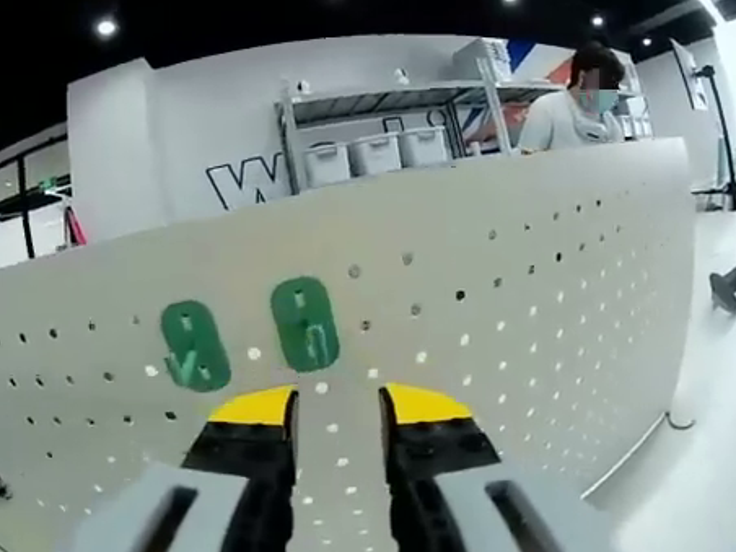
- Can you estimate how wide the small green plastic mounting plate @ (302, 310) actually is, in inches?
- 1.0 inches.
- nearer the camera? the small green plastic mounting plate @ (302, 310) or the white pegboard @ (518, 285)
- The small green plastic mounting plate.
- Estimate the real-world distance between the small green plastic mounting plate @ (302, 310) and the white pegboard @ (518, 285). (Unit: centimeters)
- 12.0 centimeters.
